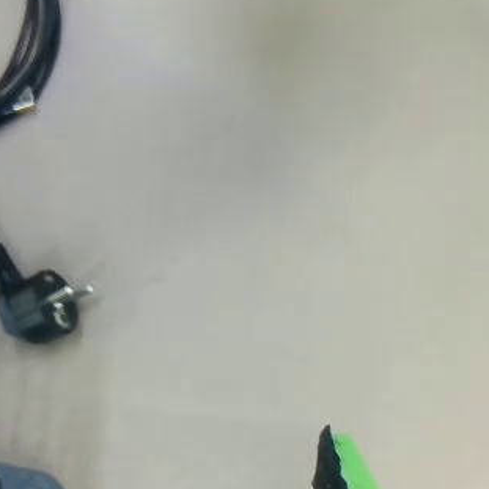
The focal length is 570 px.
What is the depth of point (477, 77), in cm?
28.9
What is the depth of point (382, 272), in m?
0.304
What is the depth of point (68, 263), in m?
0.321
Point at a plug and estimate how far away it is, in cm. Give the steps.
Position in the image: (36, 307)
Edge pixels: (2, 291), (78, 322)
Size in the image = sqrt((78 - 2)**2 + (322 - 291)**2) = 82 px
Real size ~ 4.5 cm
Distance = focal length * real size / size in the image = 570 * 4.5 / 82 = 31.3 cm
